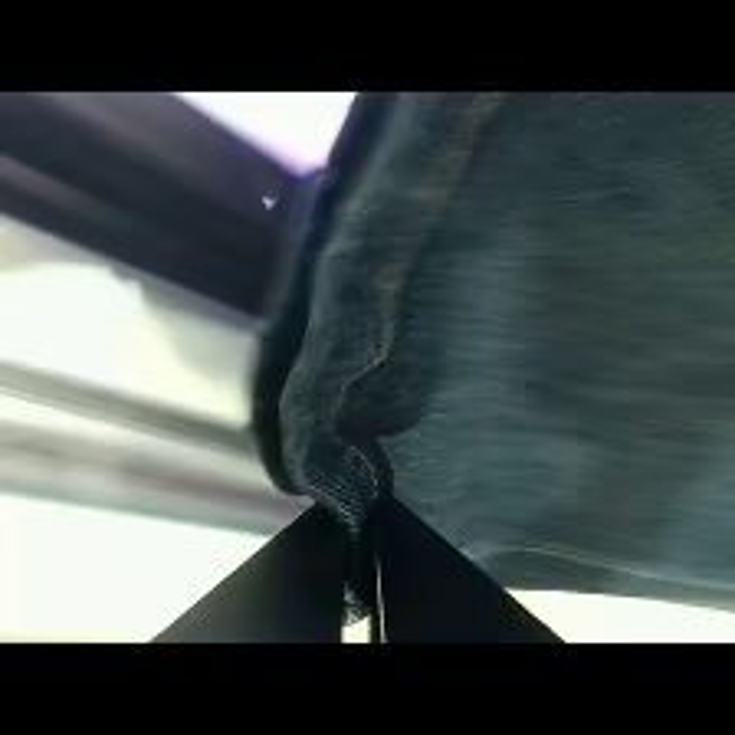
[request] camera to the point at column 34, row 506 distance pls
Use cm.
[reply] The point at column 34, row 506 sits about 16.8 centimeters away.
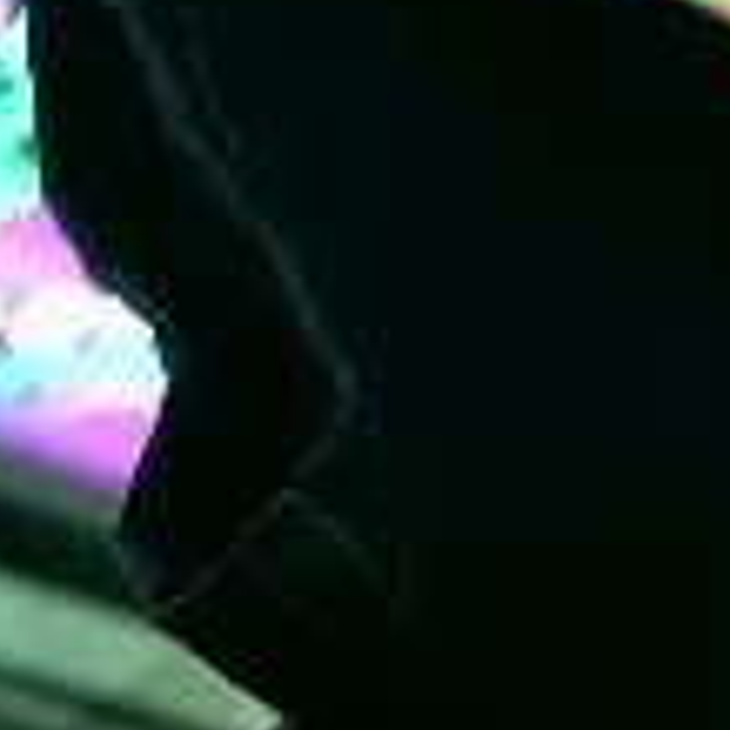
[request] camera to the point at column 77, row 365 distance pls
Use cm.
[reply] The point at column 77, row 365 sits about 38.9 centimeters away.
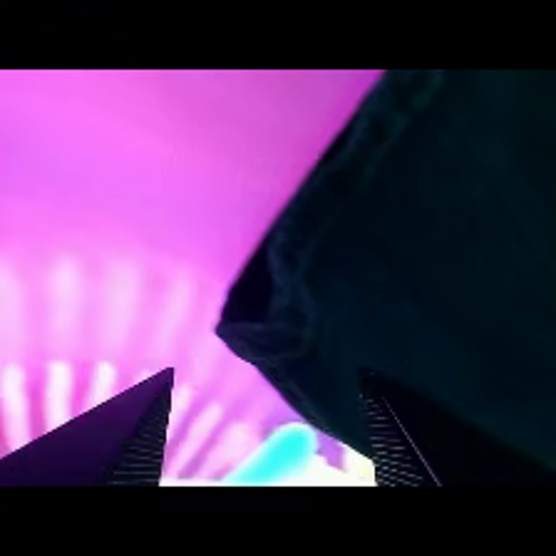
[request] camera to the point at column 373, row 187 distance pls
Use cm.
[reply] The point at column 373, row 187 sits about 22.3 centimeters away.
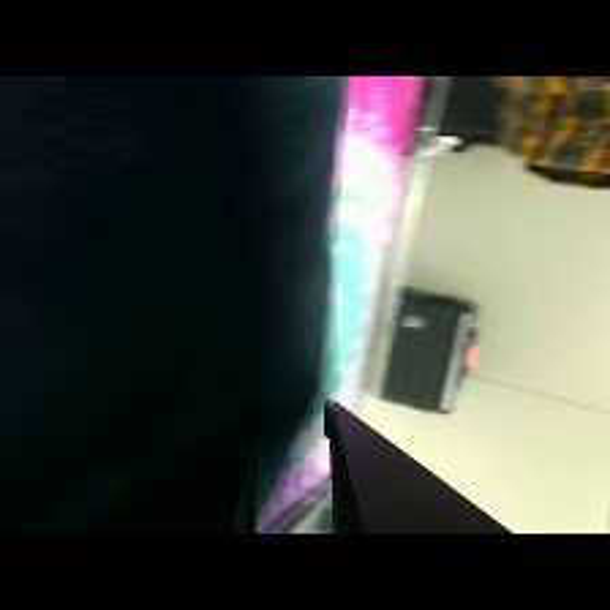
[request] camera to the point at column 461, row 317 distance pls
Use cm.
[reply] The point at column 461, row 317 sits about 98.6 centimeters away.
